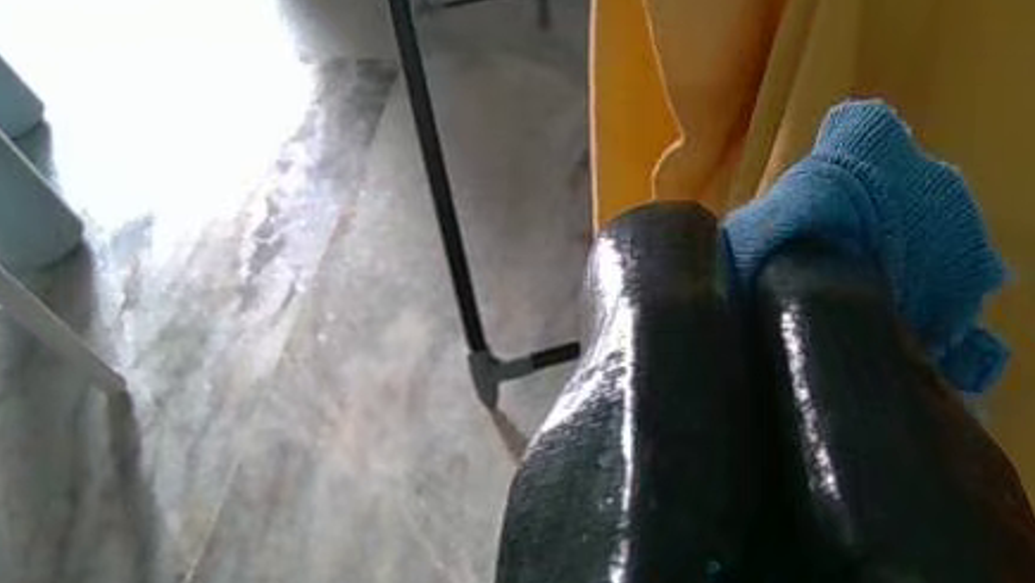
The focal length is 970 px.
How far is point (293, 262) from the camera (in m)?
1.03
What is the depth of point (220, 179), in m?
1.11
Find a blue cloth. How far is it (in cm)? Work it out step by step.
Pixel: (862, 193)
Opposite edges: (788, 171), (1000, 369)
Apparent span = √((1000 − 788)² + (369 − 171)²) = 290 px
True span ≈ 2.7 cm
Distance from the camera = focal length × true span / apparent span = 970 × 2.7 / 290 = 9.0 cm
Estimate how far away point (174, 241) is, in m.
1.05
